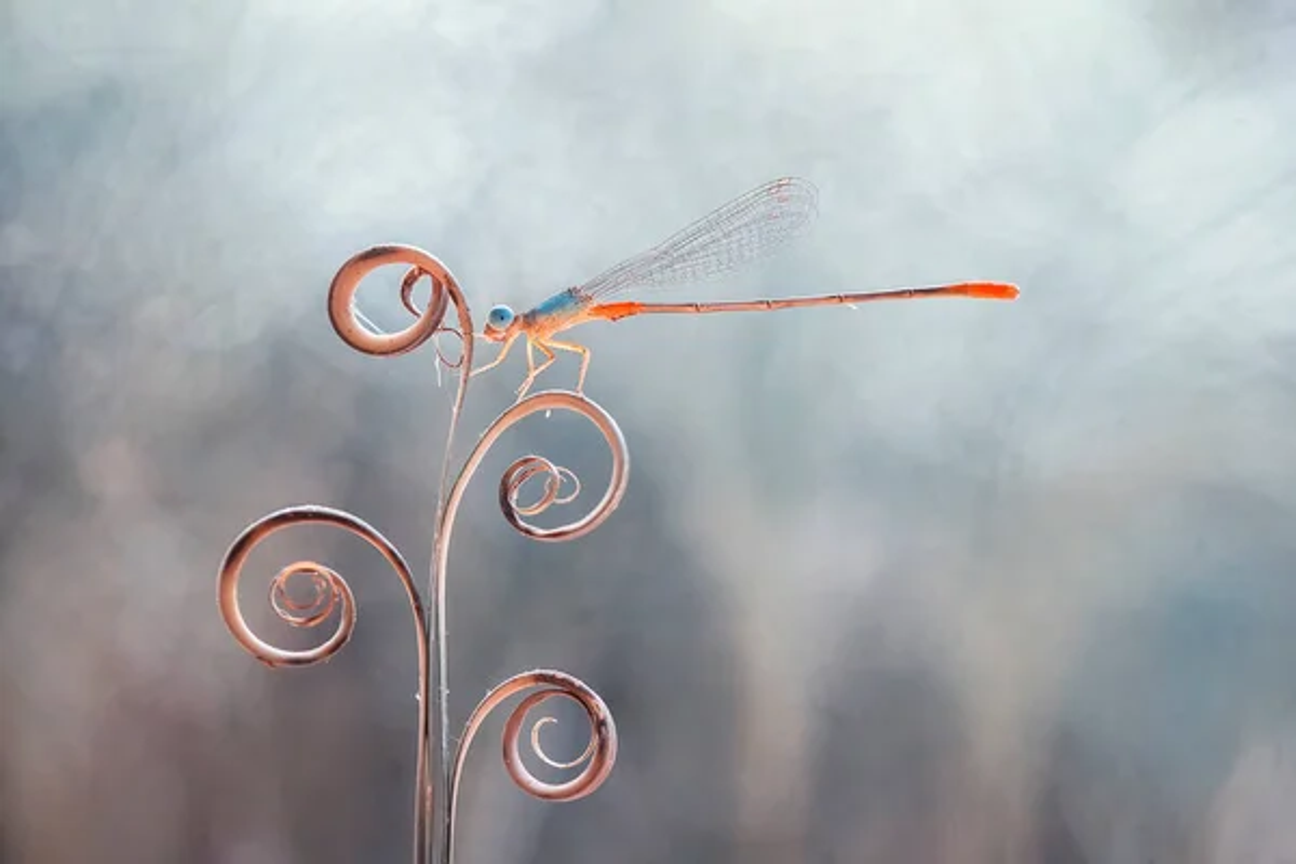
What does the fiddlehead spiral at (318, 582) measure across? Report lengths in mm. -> My estimate is 12 mm.
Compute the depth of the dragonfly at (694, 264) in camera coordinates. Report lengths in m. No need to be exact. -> 0.12 m, roughly.
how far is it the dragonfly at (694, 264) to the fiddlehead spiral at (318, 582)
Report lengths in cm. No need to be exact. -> Roughly 4 cm.
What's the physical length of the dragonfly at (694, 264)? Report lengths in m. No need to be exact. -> Probably 0.04 m.
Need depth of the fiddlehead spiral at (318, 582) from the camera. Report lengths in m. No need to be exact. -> About 0.11 m from the camera.
